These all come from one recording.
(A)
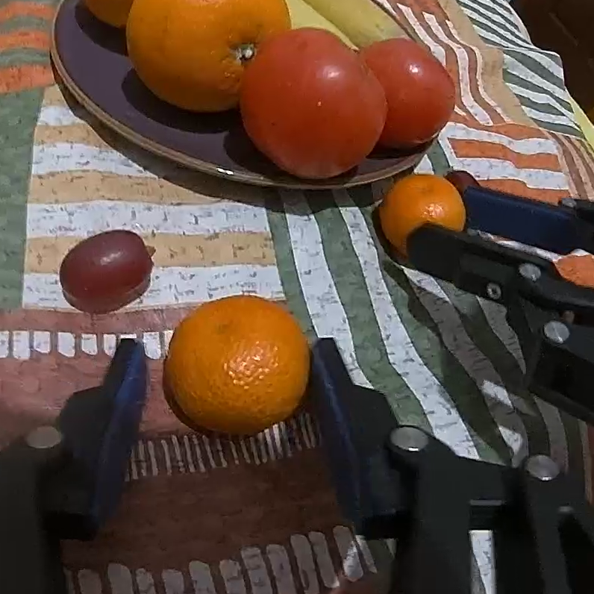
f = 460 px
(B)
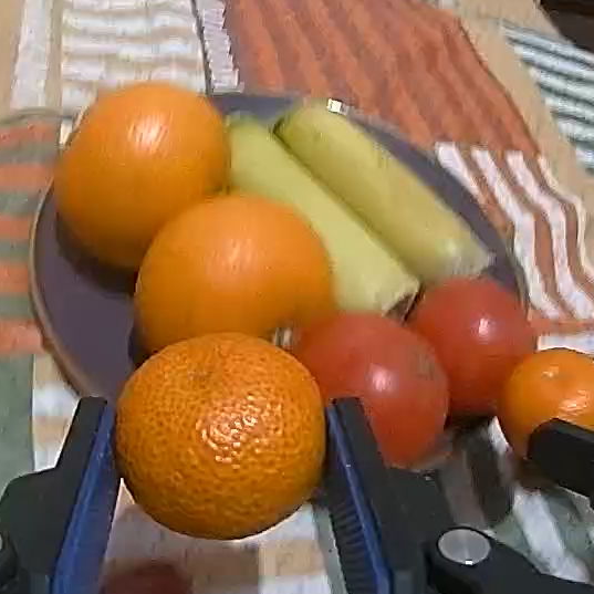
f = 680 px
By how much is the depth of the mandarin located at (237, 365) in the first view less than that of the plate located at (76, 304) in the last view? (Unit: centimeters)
12.4 centimeters
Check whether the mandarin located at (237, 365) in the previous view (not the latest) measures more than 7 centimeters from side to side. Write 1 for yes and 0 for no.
0
